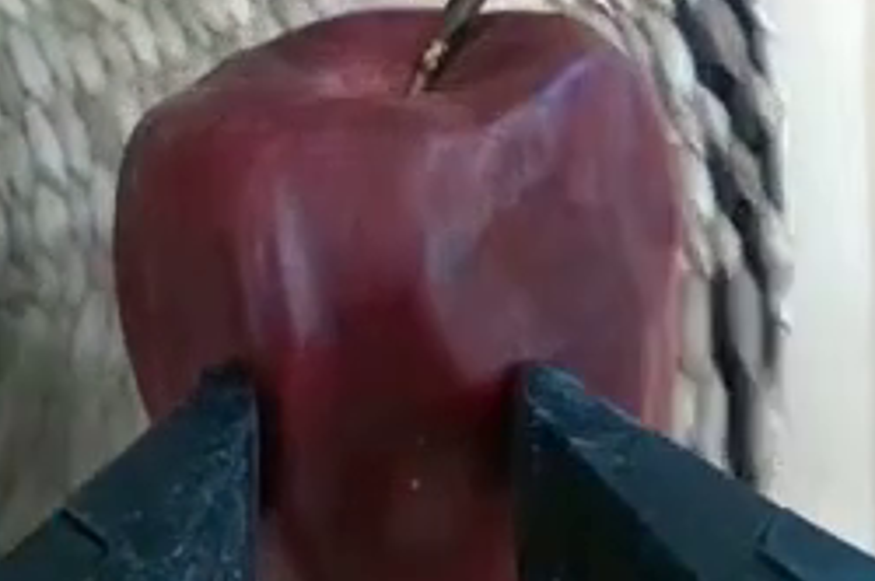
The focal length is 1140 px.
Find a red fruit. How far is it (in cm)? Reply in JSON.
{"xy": [393, 239], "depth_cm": 10.0}
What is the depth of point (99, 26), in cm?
18.3
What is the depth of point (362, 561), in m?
0.11
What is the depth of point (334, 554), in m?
0.11
